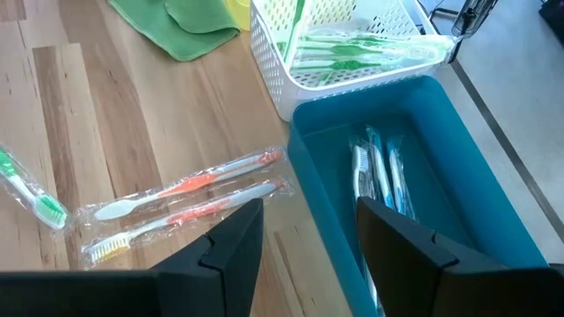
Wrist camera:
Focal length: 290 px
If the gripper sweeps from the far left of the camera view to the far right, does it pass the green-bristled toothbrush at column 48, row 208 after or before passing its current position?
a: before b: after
a: before
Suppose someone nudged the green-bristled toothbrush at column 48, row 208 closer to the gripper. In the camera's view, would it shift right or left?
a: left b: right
b: right
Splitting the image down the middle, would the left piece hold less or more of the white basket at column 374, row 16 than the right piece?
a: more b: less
b: less
